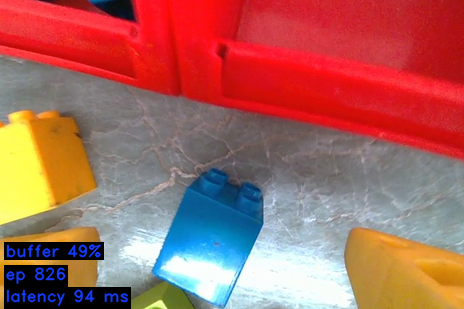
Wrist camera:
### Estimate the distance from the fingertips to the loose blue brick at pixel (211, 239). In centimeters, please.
2 centimeters

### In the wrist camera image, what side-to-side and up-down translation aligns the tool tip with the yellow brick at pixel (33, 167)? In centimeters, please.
8 centimeters to the left / 1 centimeter up

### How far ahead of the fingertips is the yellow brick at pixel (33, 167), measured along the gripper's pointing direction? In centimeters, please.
3 centimeters

